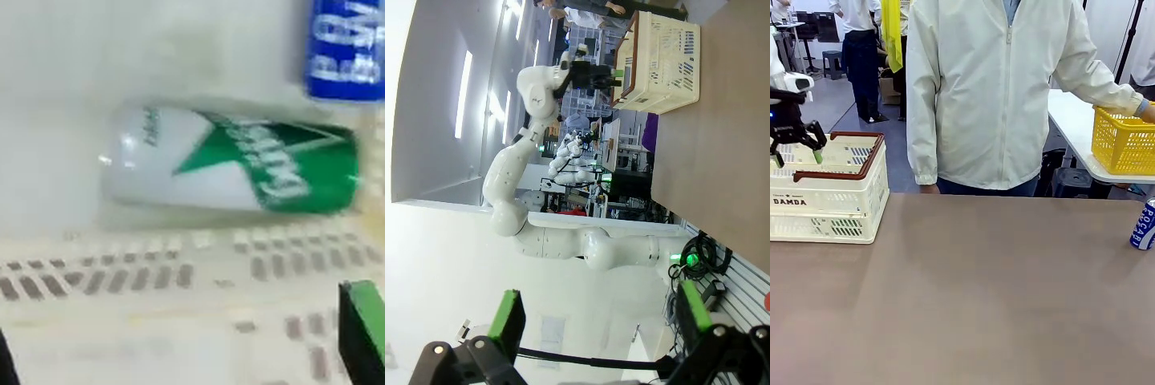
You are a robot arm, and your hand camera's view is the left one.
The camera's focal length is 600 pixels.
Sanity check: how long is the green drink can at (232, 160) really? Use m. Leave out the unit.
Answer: 0.131
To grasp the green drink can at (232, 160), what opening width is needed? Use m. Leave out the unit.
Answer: 0.049
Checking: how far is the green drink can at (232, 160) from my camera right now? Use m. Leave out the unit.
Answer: 0.297
